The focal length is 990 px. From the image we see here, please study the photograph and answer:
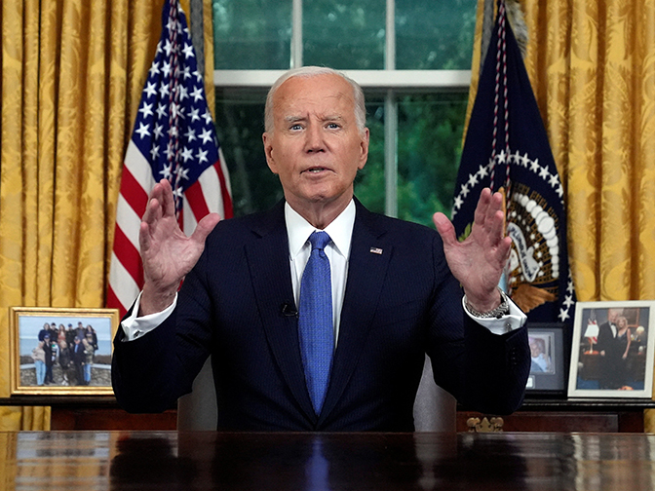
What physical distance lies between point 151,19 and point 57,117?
52 centimetres

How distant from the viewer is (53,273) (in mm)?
3694

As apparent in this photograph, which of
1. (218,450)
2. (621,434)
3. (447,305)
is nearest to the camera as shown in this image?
(218,450)

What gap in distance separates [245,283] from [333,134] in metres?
0.41

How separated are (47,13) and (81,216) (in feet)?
2.57

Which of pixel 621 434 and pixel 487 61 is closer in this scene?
pixel 621 434

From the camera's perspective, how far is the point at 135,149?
3.64 metres

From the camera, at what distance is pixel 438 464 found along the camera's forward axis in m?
1.18

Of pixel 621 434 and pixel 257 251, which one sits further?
pixel 257 251

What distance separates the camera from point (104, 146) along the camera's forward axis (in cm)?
377

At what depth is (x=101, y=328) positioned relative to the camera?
337cm

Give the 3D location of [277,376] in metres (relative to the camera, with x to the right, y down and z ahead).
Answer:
(-0.11, 0.27, 2.07)

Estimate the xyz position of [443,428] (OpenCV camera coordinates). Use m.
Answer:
(0.25, 0.39, 2.10)

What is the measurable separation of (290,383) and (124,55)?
6.95 ft

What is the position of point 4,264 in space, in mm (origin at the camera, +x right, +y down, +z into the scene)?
(-1206, 71, 3676)

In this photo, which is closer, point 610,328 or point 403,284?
point 403,284

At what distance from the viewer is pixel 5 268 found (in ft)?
12.1

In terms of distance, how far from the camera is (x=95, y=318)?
11.1 ft

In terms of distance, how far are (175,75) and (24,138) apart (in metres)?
0.62

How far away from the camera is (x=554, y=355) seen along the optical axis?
10.9ft

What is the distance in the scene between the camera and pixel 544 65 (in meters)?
3.79

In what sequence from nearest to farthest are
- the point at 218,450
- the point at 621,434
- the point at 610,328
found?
the point at 218,450 → the point at 621,434 → the point at 610,328

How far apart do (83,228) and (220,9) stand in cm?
116
